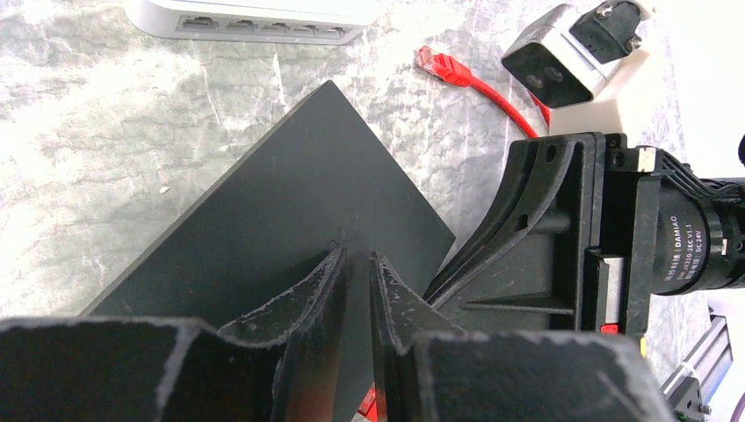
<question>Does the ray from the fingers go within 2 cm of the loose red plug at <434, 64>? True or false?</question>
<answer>false</answer>
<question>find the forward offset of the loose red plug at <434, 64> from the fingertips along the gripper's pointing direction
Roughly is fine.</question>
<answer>13 cm</answer>
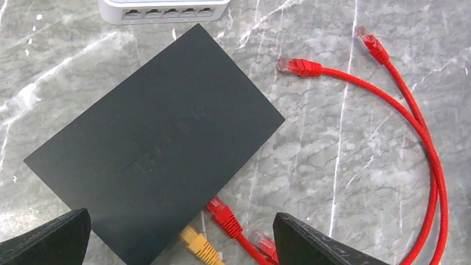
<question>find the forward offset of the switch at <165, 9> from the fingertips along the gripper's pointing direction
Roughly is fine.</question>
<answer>18 cm</answer>
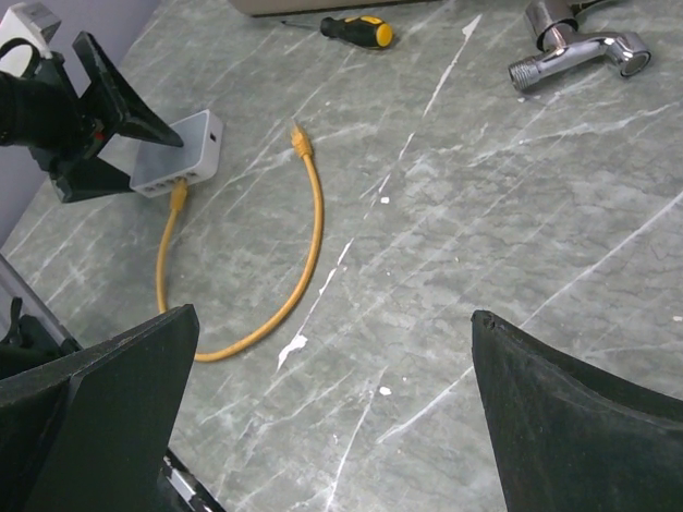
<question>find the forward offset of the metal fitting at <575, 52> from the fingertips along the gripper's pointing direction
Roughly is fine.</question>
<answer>22 cm</answer>
